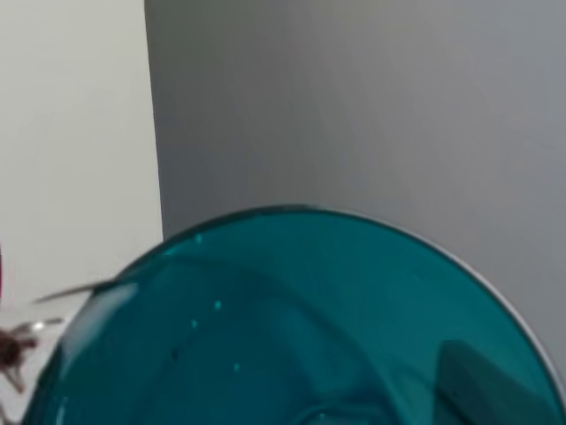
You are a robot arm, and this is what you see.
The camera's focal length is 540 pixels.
viewer distance to the surface at (x=147, y=94) ... 26.3 cm
the surface at (x=141, y=111) depth value ... 25.9 cm
the surface at (x=8, y=155) ↔ the surface at (x=141, y=111) distance ... 7.1 cm
the surface at (x=7, y=161) depth value ... 20.2 cm
distance camera to the surface at (x=8, y=155) ... 20.3 cm
est. distance the surface at (x=7, y=161) to the surface at (x=147, y=94) ... 8.1 cm
